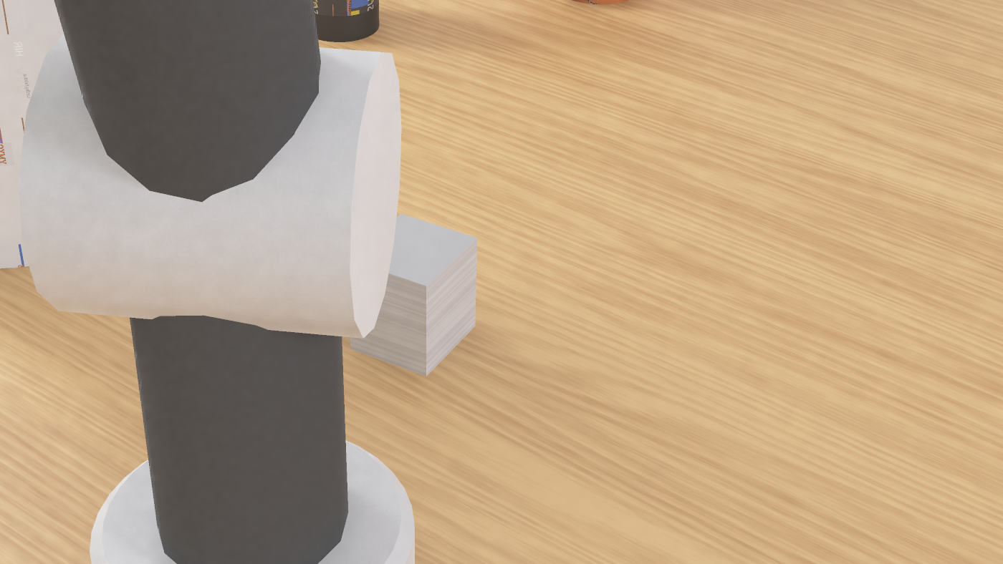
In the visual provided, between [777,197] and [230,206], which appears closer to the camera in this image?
[230,206]

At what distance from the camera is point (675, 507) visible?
1.727ft

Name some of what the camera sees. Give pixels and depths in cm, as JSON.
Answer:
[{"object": "block", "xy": [424, 297], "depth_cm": 56.3}]

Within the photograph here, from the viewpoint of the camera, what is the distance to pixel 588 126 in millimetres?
751

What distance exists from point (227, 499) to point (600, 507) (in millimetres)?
150

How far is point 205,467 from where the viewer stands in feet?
1.372

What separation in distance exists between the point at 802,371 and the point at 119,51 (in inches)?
13.36

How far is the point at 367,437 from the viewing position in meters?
0.552

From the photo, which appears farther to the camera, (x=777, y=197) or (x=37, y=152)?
(x=777, y=197)

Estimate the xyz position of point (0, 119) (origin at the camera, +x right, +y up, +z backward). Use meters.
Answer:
(-0.194, 0.063, -0.596)

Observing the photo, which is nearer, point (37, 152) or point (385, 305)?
point (37, 152)

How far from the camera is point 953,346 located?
0.609m

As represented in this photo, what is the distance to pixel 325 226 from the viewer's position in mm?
362

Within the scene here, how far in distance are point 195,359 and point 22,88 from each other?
23.9cm

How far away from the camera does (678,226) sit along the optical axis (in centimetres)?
67.7

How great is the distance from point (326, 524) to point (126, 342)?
0.596 ft

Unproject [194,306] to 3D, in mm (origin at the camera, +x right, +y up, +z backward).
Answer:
(-76, -6, -381)

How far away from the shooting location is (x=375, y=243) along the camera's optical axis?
0.399m
